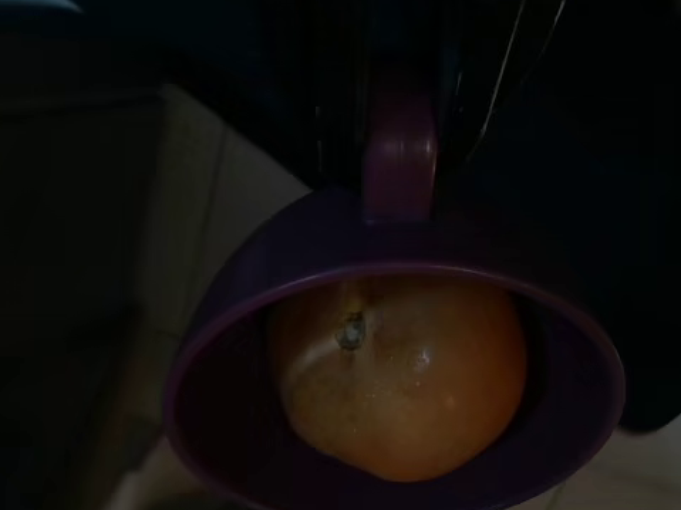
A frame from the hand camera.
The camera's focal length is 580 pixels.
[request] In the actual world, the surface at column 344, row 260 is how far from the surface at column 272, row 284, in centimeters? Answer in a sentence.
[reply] The Euclidean distance from the surface at column 344, row 260 to the surface at column 272, row 284 measures 1.1cm.
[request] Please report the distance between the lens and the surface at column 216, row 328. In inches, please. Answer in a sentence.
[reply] The surface at column 216, row 328 lies at roughly 3.5in from the camera.
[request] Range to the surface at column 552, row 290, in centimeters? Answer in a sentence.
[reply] Along the camera's viewing axis, the surface at column 552, row 290 is 8.5cm out.
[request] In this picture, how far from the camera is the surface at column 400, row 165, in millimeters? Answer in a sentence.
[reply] The surface at column 400, row 165 lies at roughly 79mm from the camera.
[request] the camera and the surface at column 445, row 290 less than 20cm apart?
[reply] Yep.
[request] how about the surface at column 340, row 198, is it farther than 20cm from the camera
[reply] Nope.
